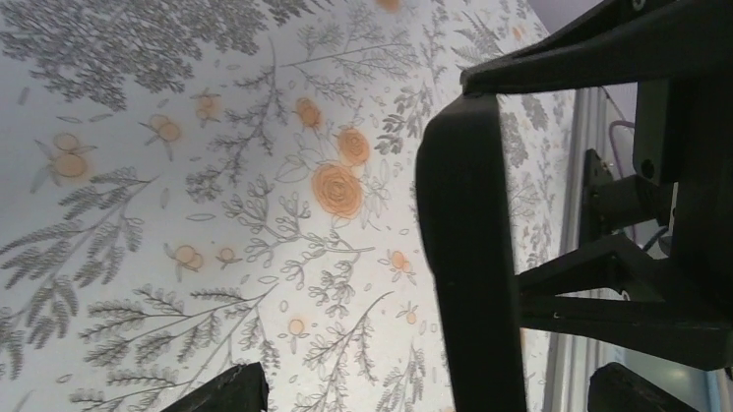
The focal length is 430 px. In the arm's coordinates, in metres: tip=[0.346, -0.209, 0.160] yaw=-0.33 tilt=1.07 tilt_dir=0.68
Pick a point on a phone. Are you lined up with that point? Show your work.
Phone: at (472, 295)
Spot straight below the gripper: (203, 402)
Gap right in the image ~ -0.023 m (measured in the arm's xy plane; from this camera angle, the point appears right of the landing spot)
Gap up in the image ~ 0.010 m
Image right, in the arm's axes = (cos(yaw), sin(yaw)) = (cos(-0.33), sin(-0.33)) = (0.946, -0.324)
Image up, in the arm's axes = (-sin(yaw), cos(yaw)) = (0.324, 0.946)
Move = gap right * image right + gap up * image up = -0.023 * (0.946, -0.324) + 0.010 * (0.324, 0.946) = (-0.019, 0.017) m
Target = tip + move = (0.346, -0.209) + (-0.019, 0.017) = (0.327, -0.192) m
Distance to move = sqrt((-0.019)**2 + 0.017**2) = 0.025 m
Lined up (within 0.02 m)? 0.025 >= 0.02, so no
